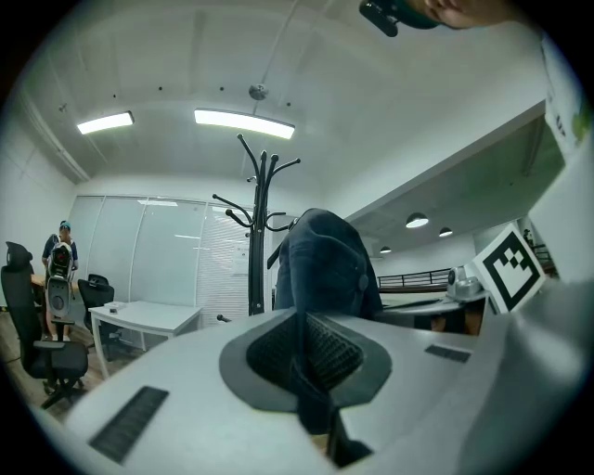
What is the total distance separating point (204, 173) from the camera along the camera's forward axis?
217.6 cm

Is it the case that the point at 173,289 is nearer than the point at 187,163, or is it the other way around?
the point at 173,289

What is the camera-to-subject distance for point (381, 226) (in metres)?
3.693

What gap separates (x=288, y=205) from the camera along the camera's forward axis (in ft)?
8.614

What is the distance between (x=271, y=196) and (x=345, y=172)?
1438 millimetres

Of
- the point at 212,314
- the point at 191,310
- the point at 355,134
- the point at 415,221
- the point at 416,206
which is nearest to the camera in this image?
the point at 191,310

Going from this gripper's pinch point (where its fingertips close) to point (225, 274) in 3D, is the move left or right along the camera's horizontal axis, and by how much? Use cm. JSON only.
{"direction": "left", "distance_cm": 106.7}

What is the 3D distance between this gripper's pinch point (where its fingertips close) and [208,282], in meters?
2.179

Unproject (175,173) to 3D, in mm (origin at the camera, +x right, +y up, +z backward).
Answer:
(-2228, 1175, -1960)

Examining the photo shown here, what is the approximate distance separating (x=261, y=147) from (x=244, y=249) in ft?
5.684

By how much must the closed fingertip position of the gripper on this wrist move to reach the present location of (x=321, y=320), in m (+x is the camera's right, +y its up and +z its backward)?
(0.008, -0.002, 0.026)

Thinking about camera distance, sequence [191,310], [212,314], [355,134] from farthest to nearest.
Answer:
[355,134] > [212,314] > [191,310]

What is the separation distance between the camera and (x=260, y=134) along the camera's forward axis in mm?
1905

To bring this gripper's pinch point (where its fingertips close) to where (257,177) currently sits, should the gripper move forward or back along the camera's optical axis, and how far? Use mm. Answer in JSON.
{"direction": "forward", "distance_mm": 412}

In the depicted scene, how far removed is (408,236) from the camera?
4.106m

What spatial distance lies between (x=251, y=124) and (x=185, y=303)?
2.483m

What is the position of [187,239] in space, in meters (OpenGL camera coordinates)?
(-1.667, -0.031, -1.800)

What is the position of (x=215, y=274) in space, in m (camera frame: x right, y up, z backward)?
(-1.185, -0.531, -1.838)

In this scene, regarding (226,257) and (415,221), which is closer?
(226,257)

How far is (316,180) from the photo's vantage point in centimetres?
304.1

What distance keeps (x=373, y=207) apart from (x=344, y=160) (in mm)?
1123

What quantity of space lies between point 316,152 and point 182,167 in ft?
8.515

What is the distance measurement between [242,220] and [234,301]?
129.3 cm

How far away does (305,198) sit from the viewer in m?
2.819

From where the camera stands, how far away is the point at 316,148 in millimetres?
2388

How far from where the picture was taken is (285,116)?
1856mm

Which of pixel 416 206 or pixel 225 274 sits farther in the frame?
pixel 416 206
